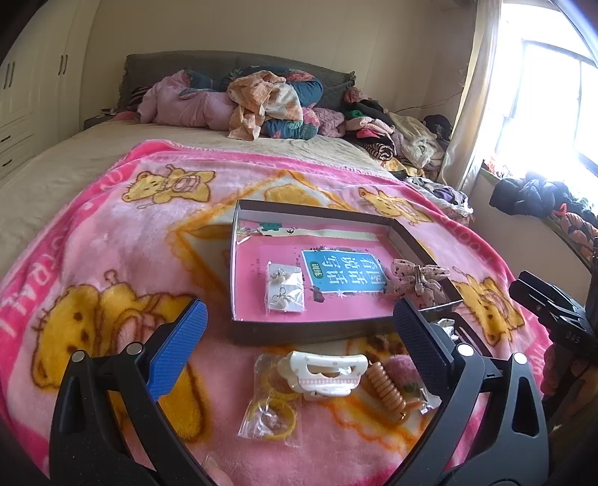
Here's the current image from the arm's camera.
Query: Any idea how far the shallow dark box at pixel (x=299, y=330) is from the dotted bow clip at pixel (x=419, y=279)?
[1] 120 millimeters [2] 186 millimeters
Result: [2] 186 millimeters
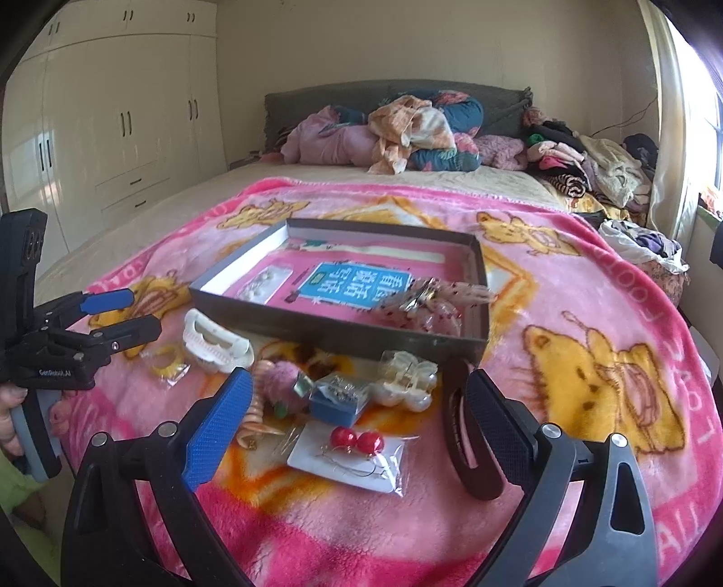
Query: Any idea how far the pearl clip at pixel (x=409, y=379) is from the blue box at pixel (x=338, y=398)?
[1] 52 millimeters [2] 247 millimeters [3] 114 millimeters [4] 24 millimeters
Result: [1] 52 millimeters
